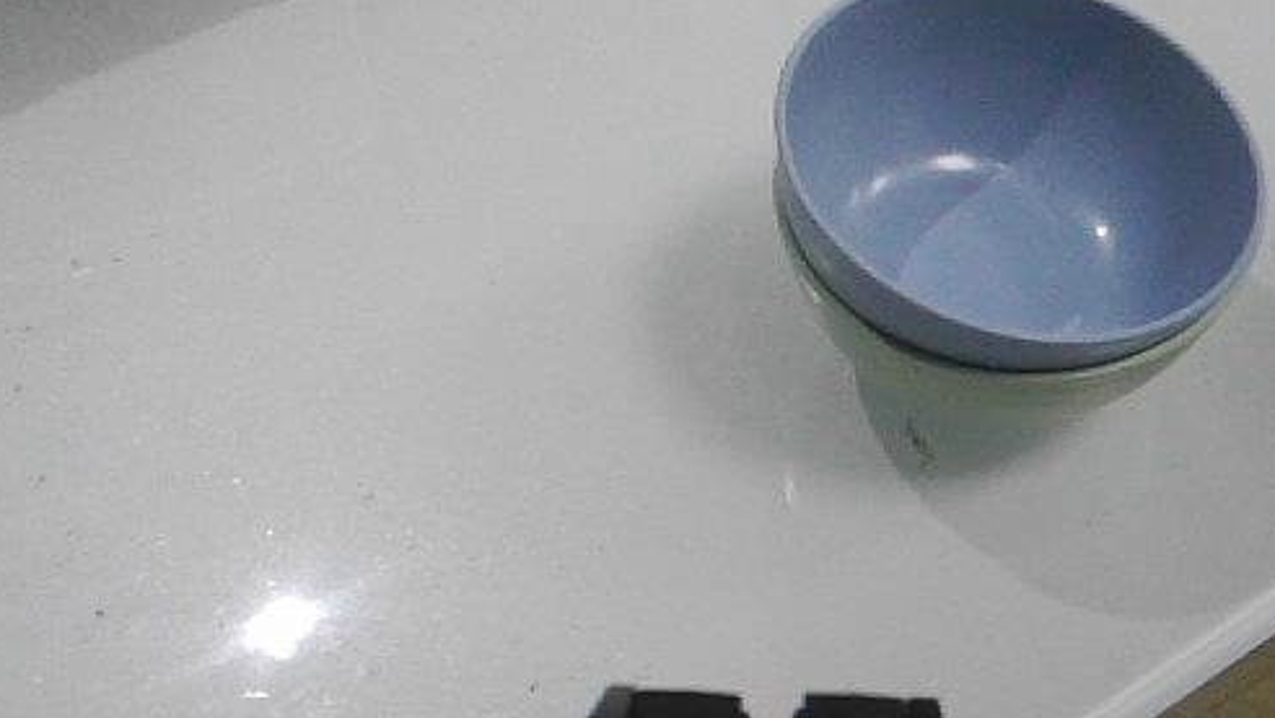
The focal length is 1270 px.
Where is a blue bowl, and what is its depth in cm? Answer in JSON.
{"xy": [1022, 185], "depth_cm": 40.3}
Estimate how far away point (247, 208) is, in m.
0.427
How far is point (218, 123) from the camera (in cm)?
44.7
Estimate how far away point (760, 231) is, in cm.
42.0
